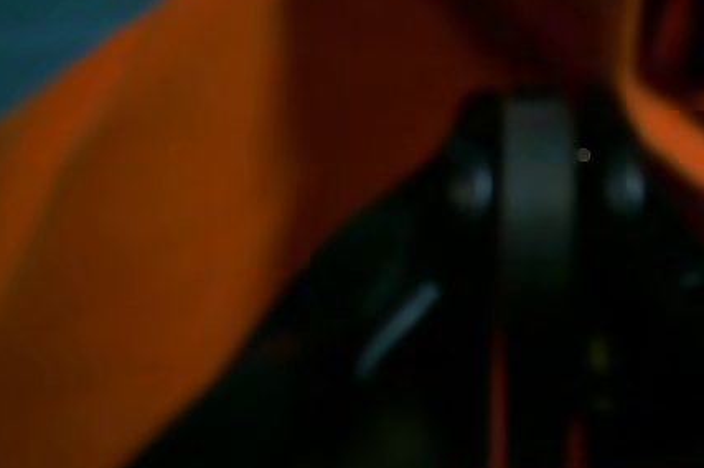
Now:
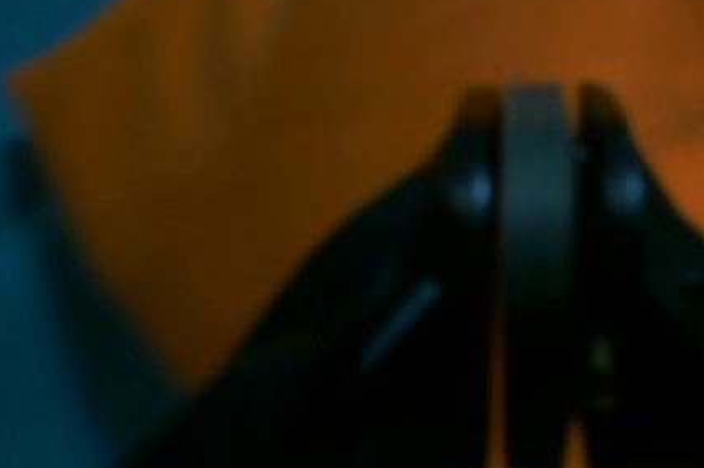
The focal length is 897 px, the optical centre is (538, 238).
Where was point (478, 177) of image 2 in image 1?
on the gripper
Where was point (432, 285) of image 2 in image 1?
on the gripper
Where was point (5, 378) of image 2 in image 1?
out of view
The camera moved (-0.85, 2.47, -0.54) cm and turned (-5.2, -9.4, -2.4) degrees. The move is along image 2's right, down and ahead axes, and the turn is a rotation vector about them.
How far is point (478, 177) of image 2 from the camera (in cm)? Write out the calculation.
Same point in image 1: it moves with the camera, so can't triangulate
Depth by eye ≈ 9.5 cm
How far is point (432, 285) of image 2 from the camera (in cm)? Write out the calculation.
Same point in image 1: it moves with the camera, so can't triangulate
Depth by eye ≈ 8.7 cm
